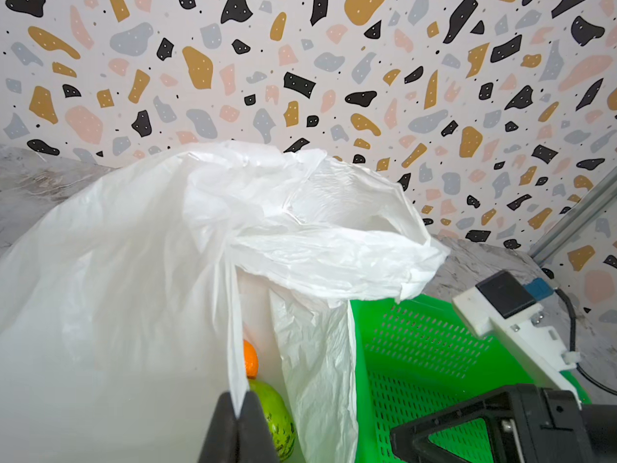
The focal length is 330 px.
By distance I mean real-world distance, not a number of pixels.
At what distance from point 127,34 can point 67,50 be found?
0.090m

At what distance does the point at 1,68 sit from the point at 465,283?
33.02 inches

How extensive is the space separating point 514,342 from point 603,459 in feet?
0.228

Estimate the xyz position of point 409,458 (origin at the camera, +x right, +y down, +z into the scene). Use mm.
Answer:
(62, 137, 230)

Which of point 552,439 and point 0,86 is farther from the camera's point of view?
point 0,86

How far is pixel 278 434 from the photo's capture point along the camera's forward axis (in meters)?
0.187

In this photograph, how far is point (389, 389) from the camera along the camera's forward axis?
1.382ft

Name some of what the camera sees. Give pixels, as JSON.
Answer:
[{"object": "green fruit", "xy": [274, 418]}]

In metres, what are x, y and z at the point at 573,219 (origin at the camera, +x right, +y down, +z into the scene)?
(0.558, -0.025, 0.841)

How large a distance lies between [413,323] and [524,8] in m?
0.466

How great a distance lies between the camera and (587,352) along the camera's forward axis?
665 mm

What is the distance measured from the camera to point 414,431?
23.5 centimetres

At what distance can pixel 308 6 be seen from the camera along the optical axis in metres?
0.465

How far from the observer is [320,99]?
0.554 meters

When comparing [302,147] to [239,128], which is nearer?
[239,128]

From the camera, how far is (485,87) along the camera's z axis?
61.2cm

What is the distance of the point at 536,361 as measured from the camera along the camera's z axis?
26.9cm

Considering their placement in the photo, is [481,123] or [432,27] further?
[481,123]
